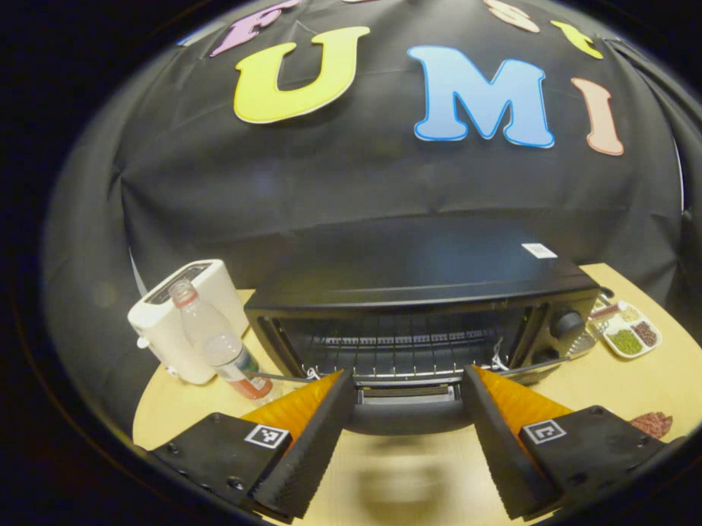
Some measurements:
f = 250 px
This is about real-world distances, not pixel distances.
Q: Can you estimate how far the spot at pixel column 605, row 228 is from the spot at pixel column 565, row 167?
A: Approximately 10.2 inches.
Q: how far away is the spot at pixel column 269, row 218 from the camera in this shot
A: Approximately 21.1 inches.
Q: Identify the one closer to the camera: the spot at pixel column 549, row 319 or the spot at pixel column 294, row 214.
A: The spot at pixel column 549, row 319.
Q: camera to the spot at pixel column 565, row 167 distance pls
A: Approximately 14.0 inches.
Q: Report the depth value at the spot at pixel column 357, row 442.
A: Approximately 8.6 inches.
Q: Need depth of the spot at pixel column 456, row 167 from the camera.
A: Approximately 17.0 inches.
